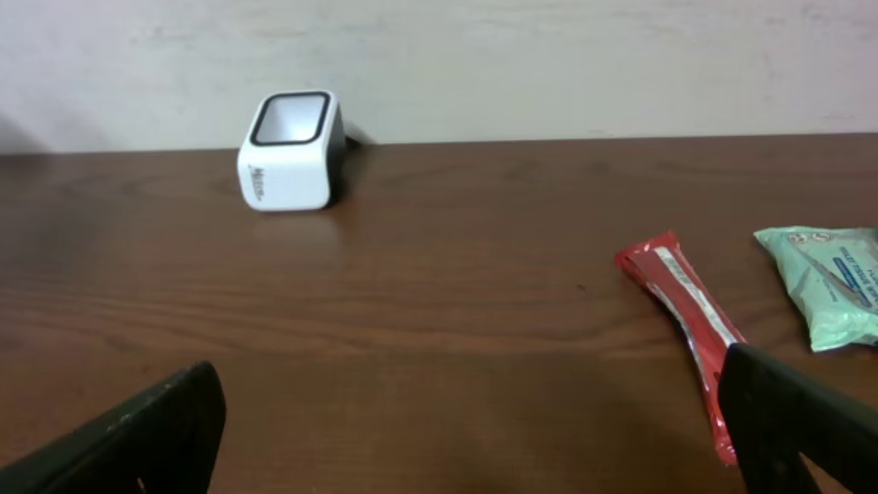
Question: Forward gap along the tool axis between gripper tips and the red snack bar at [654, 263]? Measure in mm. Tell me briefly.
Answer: I'd say 251 mm.

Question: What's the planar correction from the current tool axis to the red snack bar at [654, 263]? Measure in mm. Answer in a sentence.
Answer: Move the gripper 145 mm to the right and 113 mm down.

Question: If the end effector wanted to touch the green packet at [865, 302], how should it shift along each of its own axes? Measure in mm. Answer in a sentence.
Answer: The gripper should go 257 mm to the right, 107 mm down and 191 mm forward.

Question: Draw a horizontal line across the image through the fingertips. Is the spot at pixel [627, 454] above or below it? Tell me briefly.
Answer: In the image, the spot at pixel [627, 454] is below the fingertips.

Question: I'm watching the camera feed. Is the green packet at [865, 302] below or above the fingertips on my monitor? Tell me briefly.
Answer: The green packet at [865, 302] appears above the fingertips in the picture.

